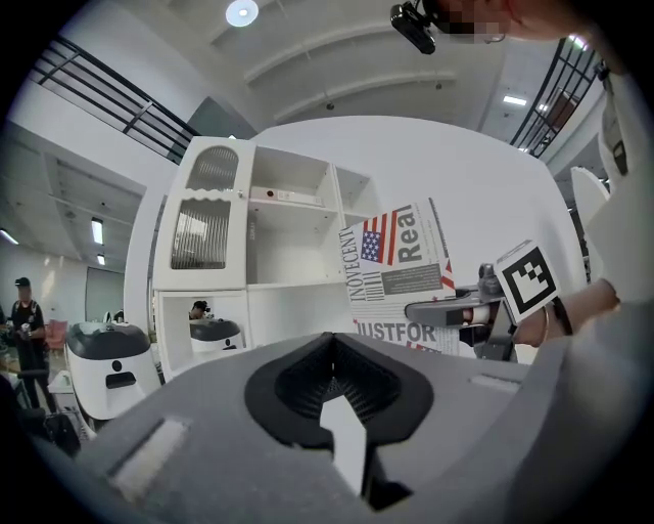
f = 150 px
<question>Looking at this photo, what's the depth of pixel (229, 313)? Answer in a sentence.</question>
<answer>That's 146.8 centimeters.</answer>
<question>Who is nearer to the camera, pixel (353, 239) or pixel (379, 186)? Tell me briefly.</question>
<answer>Closer: pixel (353, 239)</answer>
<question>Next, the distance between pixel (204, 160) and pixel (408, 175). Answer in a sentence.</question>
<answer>The distance is about 101.7 centimeters.</answer>
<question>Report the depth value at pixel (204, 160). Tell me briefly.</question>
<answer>45.7 centimeters from the camera.</answer>
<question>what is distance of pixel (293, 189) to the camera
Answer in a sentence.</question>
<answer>Pixel (293, 189) sits about 88.3 centimeters away.</answer>
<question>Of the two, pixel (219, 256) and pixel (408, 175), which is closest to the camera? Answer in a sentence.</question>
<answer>Pixel (219, 256) is closer.</answer>
